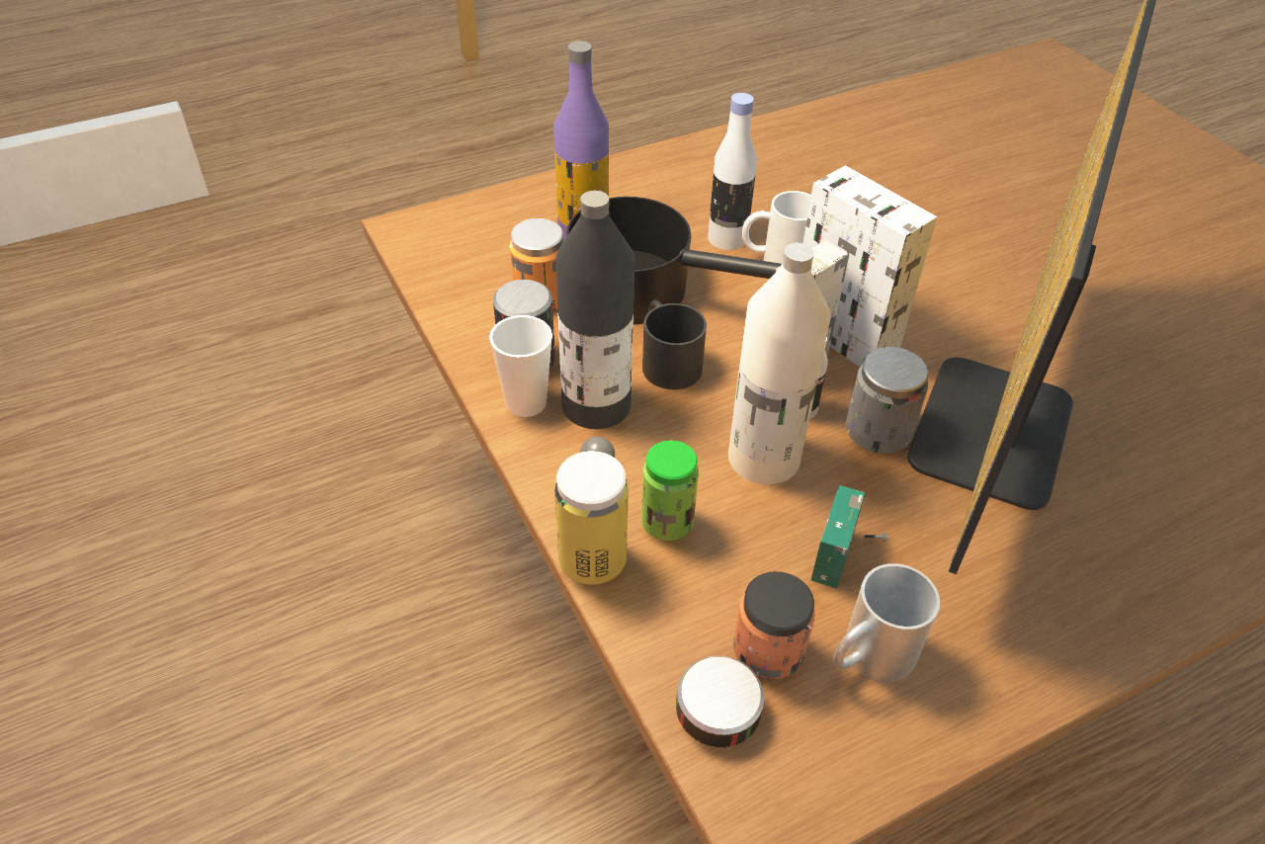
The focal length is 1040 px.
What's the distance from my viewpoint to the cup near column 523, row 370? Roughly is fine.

123 centimeters

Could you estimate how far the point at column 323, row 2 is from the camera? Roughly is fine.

365 centimeters

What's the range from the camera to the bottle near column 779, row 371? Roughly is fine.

110 centimeters

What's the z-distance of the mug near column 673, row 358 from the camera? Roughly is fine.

130 centimeters

